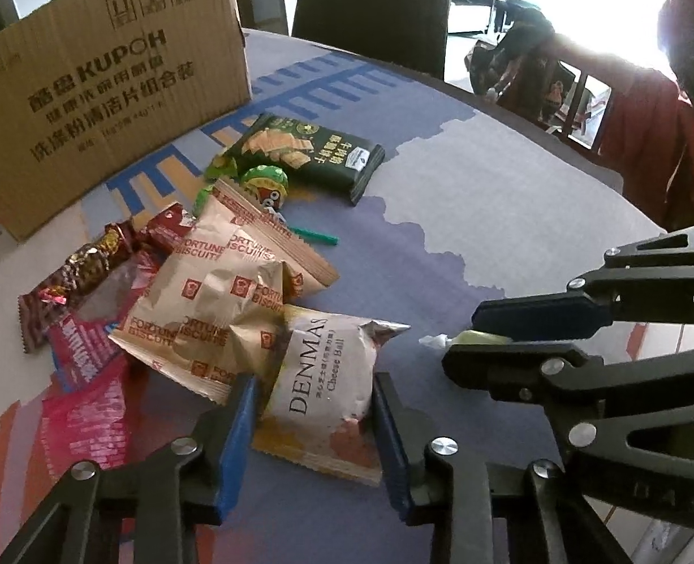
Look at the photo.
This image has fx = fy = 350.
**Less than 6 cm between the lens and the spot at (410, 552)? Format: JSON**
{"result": false}

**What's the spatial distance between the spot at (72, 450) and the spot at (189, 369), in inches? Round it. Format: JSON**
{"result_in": 2}

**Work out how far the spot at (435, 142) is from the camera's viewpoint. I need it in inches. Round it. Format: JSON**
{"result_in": 9}

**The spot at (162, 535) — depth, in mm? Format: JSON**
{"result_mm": 43}

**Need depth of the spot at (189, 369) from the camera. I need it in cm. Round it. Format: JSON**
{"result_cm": 11}

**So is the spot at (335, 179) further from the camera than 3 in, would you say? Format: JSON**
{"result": true}

